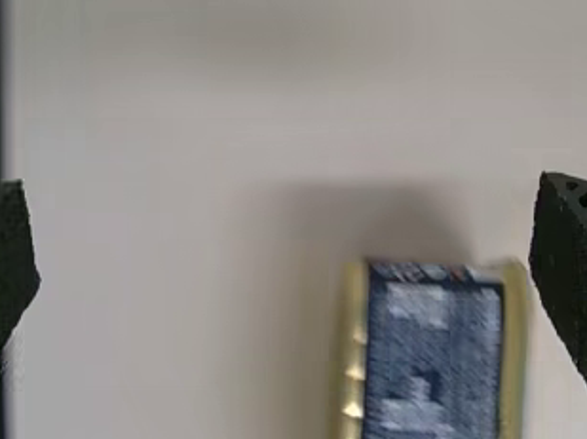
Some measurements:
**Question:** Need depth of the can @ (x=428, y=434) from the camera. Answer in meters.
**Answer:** around 0.196 meters

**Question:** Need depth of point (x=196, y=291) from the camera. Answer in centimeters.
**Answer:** around 24.8 centimeters

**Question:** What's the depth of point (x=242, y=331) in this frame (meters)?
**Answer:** around 0.248 meters

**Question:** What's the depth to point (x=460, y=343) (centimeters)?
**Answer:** around 19.7 centimeters

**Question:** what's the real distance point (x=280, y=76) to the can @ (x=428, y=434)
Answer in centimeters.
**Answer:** around 12.6 centimeters

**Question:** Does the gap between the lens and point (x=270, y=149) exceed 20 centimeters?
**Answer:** yes

